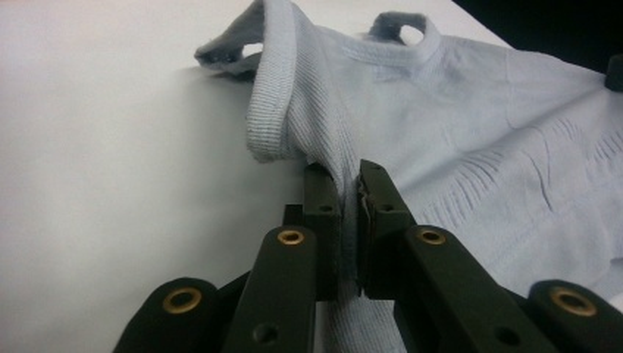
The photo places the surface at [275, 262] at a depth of 6.6 cm.
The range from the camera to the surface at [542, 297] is 6.1 cm.
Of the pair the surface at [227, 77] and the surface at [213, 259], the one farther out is the surface at [227, 77].
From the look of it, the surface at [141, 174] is 18.4 cm from the camera.
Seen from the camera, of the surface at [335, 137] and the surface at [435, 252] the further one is the surface at [335, 137].
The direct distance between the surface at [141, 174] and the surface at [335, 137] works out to 13.1 cm.
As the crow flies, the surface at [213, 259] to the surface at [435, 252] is 12.8 cm.
